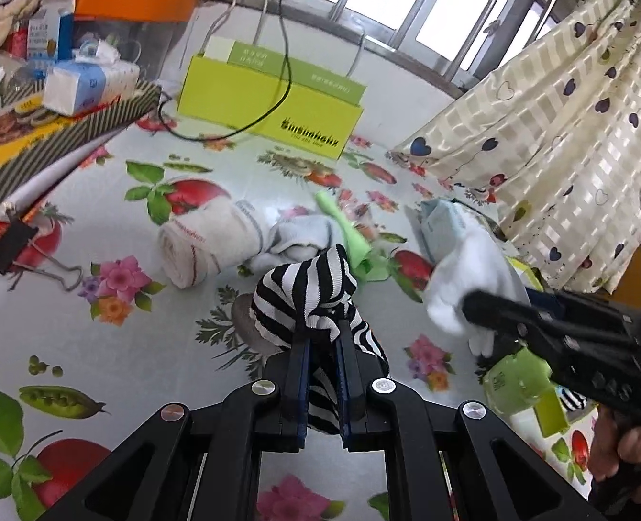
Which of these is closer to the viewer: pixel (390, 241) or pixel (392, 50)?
Pixel (390, 241)

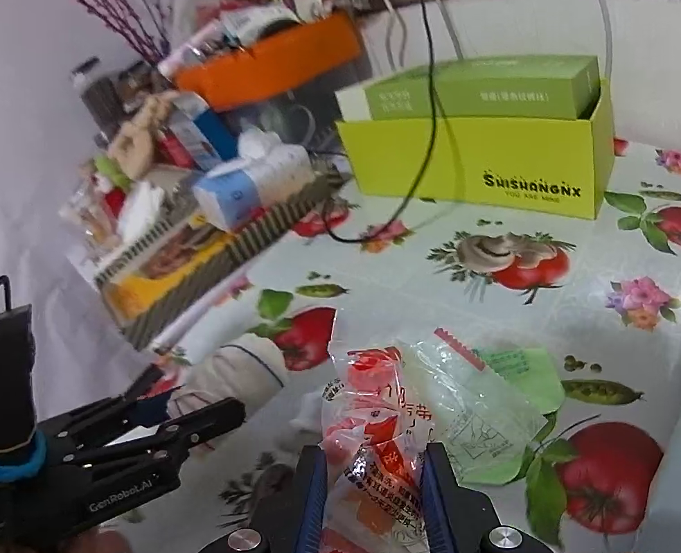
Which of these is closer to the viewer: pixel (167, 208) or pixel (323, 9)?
Pixel (323, 9)

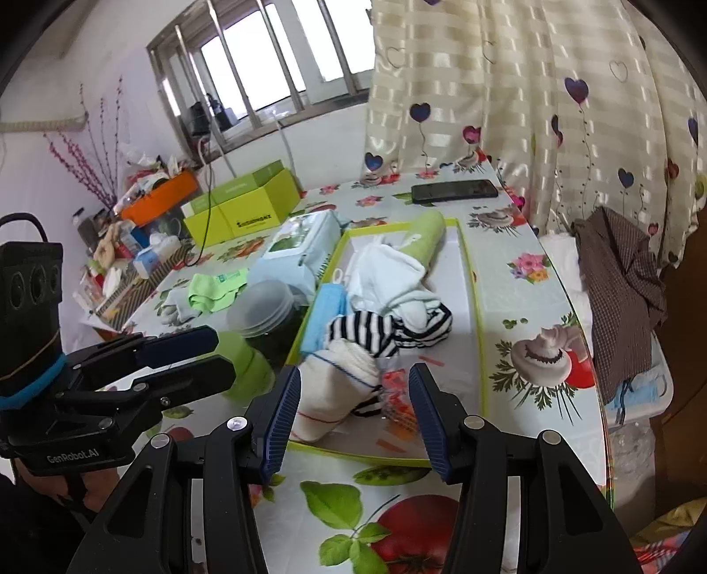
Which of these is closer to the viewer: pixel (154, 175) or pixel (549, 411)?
Pixel (549, 411)

